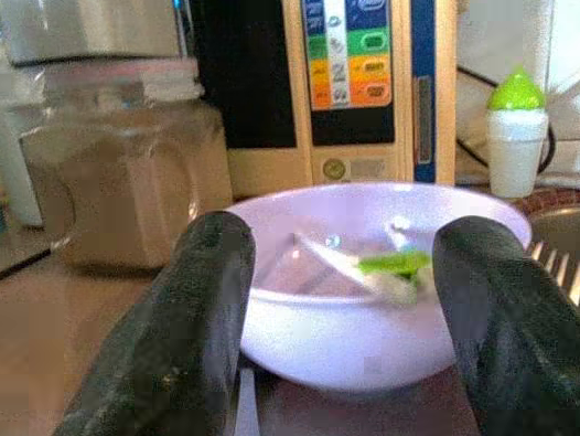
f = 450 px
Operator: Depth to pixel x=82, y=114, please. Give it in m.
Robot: 0.285 m
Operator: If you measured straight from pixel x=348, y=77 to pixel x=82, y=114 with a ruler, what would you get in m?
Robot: 0.196 m
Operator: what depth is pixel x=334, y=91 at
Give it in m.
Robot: 0.359 m
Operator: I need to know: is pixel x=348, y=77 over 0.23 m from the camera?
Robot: yes
